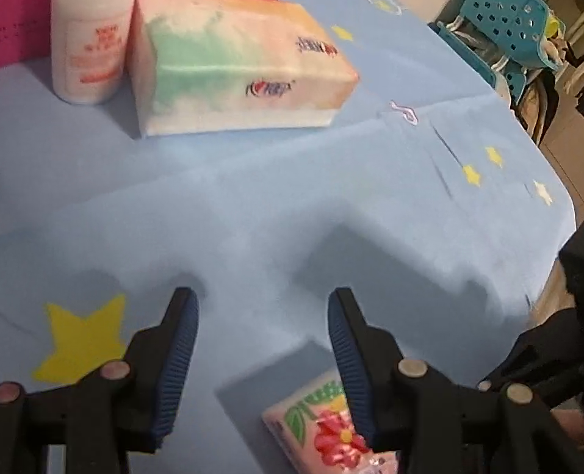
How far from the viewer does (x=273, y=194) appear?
20.6cm

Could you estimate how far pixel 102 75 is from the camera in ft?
0.557

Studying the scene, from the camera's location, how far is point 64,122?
0.170 meters

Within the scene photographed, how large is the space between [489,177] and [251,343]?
287mm

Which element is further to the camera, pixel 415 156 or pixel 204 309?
pixel 415 156

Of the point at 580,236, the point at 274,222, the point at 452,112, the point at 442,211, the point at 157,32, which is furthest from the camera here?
the point at 452,112

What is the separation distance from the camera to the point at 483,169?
1.080 feet

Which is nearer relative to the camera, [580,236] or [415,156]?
[580,236]

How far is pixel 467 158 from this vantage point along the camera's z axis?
1.065ft

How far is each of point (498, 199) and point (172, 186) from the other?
0.292m

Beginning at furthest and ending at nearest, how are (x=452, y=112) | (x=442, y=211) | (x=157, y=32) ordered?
(x=452, y=112) > (x=442, y=211) > (x=157, y=32)

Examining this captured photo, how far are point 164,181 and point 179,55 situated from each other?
0.209 feet

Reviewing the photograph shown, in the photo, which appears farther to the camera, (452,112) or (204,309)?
(452,112)

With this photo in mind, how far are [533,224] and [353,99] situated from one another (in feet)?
0.761

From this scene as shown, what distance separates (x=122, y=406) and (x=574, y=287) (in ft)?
0.632

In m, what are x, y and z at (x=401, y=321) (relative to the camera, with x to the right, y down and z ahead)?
(0.063, 0.049, 0.204)

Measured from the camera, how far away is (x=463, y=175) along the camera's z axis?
0.307m

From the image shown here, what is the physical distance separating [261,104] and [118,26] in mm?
89

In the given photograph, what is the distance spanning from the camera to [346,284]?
199mm

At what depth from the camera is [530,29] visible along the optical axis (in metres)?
0.620

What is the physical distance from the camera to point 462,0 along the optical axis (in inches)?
28.29

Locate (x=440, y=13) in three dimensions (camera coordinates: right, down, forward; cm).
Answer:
(39.2, -55.3, 77.6)

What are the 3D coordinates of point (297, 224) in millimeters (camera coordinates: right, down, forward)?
(3, -7, 204)
